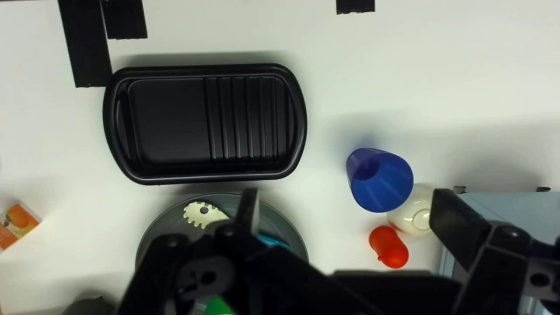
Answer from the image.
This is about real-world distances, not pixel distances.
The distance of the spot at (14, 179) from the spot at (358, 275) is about 52.9 centimetres.
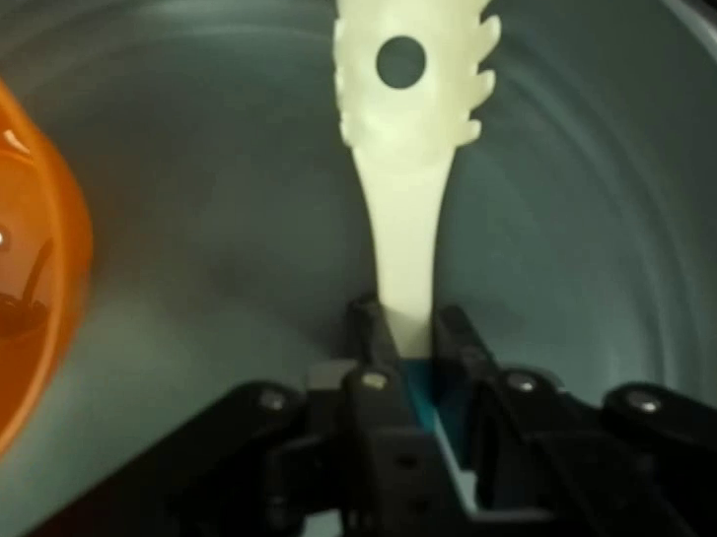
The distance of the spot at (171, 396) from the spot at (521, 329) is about 8.8 centimetres.
